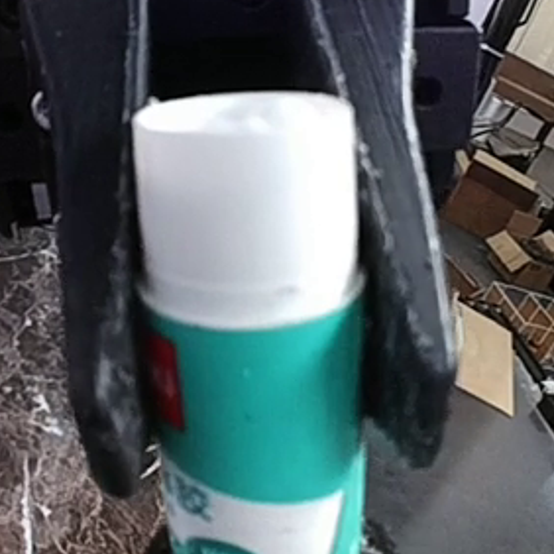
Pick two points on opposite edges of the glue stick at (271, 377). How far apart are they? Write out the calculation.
Physical size ≈ 1.9 cm
Edges: (151, 382), (358, 374)
Size in the image = √((358 - 151)² + (382 - 374)²) = 207 px
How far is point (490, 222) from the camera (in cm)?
360.5
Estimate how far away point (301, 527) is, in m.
0.063
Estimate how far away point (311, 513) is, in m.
0.063
